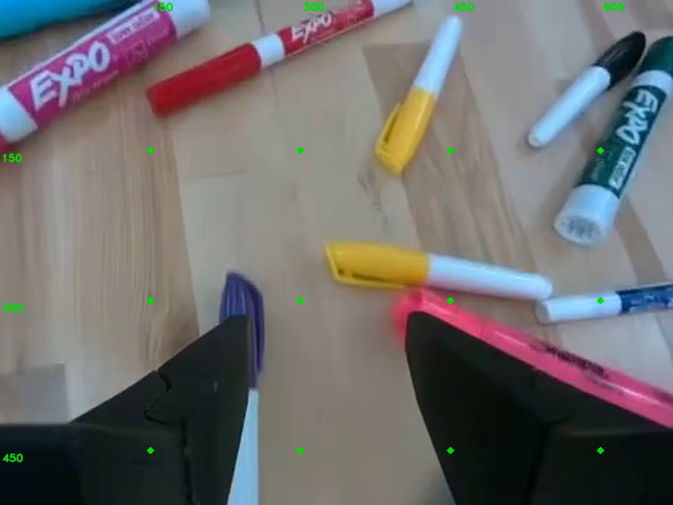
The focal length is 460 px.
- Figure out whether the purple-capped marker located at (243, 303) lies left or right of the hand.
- Left
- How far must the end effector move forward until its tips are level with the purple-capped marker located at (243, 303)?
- 3.8 centimeters
